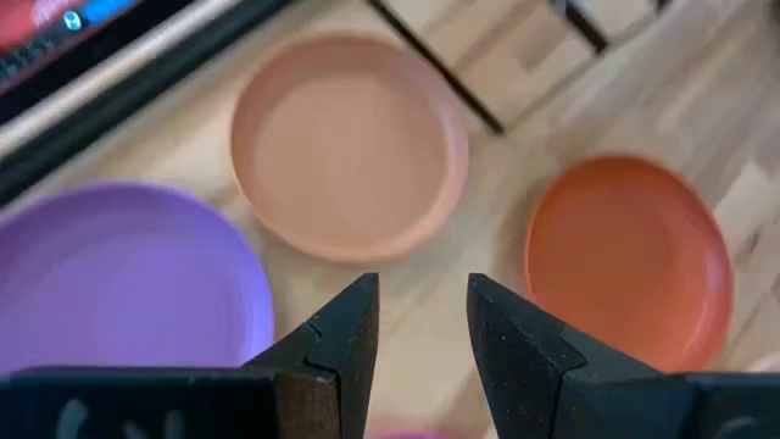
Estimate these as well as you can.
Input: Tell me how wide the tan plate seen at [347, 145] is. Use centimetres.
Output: 19.2 cm
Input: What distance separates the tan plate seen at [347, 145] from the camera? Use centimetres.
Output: 32.6 cm
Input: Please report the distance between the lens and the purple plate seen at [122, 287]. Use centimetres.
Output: 27.2 cm
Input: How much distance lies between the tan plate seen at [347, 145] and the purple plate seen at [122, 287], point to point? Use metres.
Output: 0.194 m
